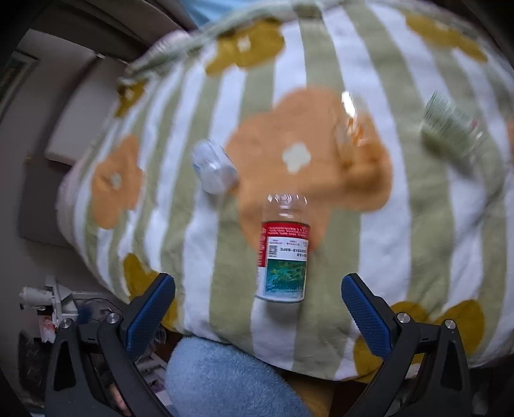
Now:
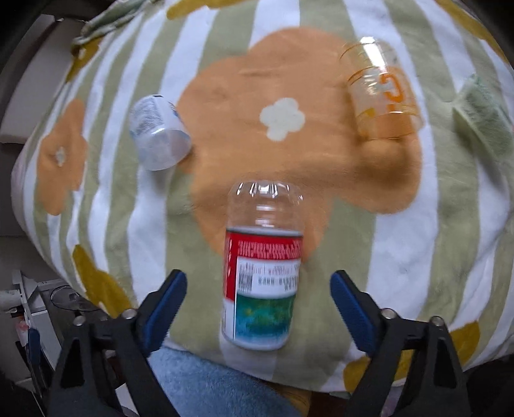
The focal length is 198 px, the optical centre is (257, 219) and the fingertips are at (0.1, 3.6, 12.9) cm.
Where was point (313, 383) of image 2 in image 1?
[327, 368]
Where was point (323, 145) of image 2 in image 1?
[323, 172]
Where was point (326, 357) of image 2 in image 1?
[336, 330]
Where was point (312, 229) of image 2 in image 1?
[318, 228]
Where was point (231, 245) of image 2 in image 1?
[264, 231]
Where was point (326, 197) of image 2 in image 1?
[326, 206]
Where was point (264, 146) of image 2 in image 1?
[285, 176]
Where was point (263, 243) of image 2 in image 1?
[283, 227]
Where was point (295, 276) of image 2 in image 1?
[304, 250]
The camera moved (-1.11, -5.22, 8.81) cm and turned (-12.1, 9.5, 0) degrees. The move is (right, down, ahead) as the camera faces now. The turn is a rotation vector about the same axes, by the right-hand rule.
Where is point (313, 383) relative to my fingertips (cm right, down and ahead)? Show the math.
Same point in image 1: (327, 368)
Lens distortion: too large to triangulate
Estimated depth ≈ 17.6 cm
Right of the camera ≈ 7.0 cm
Down from the camera ≈ 20.5 cm
From the fingertips = (right, down, depth) - fingertips = (7.0, 20.5, 17.6) - (0.1, 3.6, 12.9) = (6.9, 16.9, 4.7) cm
Between the fingers? no
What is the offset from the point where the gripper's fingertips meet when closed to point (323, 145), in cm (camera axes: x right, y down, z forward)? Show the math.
Same point in image 1: (323, 172)
Lens distortion: small
Corrected for the turn = (323, 172) rotated by (12.1, -9.5, 0) degrees = (292, 128)
Shift in x = 292 - 323 = -31 px
Pixels from centre = 292 - 257 = 35 px
Depth = (focal length * move right - pixels from centre * move ahead) / shift = (198 * (-1.11) - 35 * 8.81) / (-31) = (-219.78 - 308.35) / (-31) = -528.13 / (-31) = 17.0 cm
Right of the camera ≈ 6.3 cm
Down from the camera ≈ -7.0 cm
From the fingertips = (right, down, depth) - fingertips = (6.3, -7.0, 17.0) - (0.1, 3.6, 12.9) = (6.2, -10.6, 4.1) cm
Between the fingers? no
